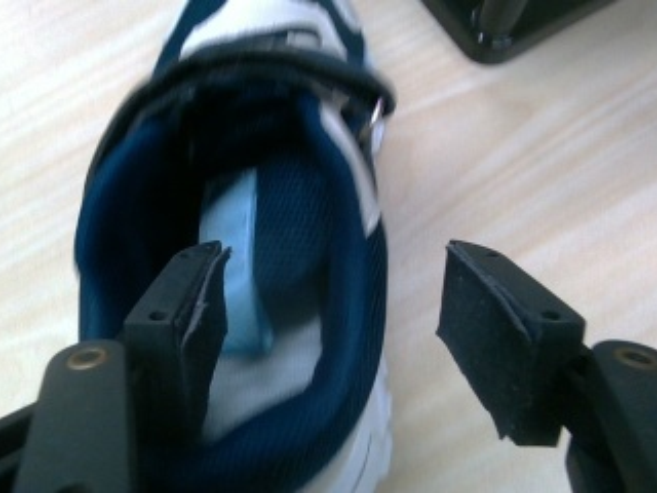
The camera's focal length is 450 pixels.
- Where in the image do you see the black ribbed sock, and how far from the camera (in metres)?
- Can't see any black ribbed sock.
- What is the depth value of the sneaker near column 267, row 206? (Unit: metres)
- 0.132 m.
